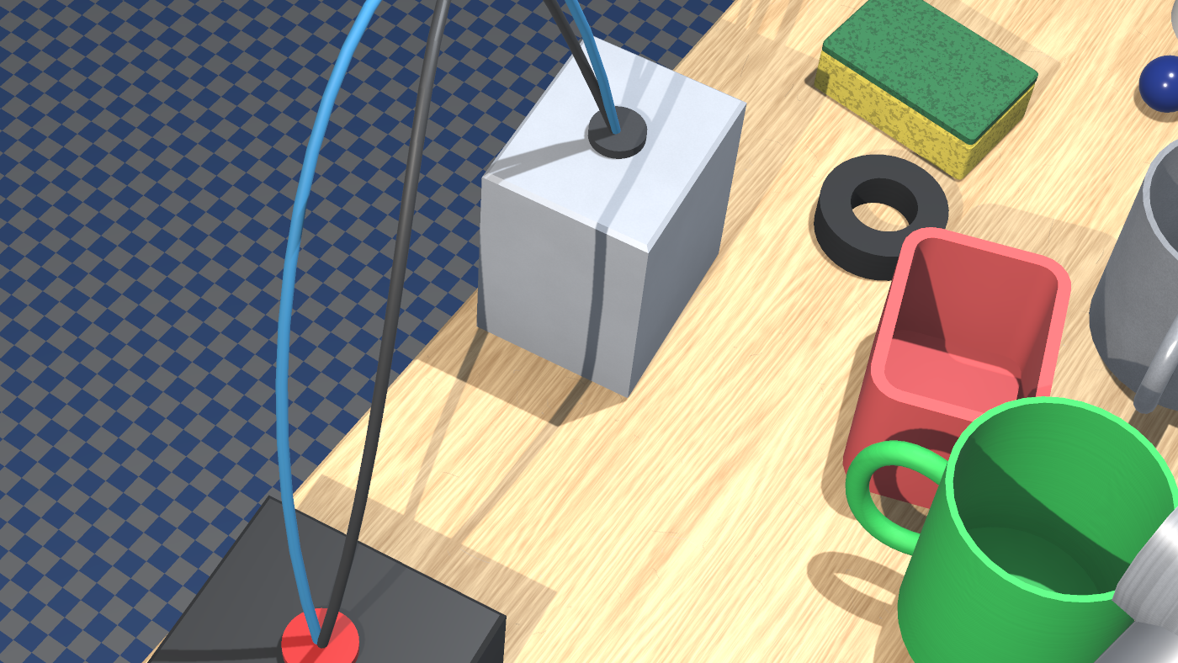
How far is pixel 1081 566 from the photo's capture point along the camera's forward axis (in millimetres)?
935

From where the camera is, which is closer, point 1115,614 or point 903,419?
point 1115,614

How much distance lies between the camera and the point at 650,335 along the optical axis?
95.7 cm

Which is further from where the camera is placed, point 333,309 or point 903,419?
point 333,309

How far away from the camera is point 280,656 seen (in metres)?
0.83

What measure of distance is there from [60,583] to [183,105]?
529 mm

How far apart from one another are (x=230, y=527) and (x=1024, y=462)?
1.08 metres

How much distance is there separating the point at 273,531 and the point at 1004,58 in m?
0.44

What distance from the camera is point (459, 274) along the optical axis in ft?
6.63

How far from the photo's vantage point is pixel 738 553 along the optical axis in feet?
3.06

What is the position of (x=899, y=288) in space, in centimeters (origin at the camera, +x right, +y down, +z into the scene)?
(13.3, -1.9, 92.8)

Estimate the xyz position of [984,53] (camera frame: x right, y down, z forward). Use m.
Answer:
(0.193, -0.136, 1.063)

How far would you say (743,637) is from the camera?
910mm

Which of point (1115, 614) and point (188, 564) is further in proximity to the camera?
point (188, 564)

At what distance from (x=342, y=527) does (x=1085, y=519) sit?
1.031 ft

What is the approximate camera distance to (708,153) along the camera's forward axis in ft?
3.00

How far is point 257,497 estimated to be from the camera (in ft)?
6.14
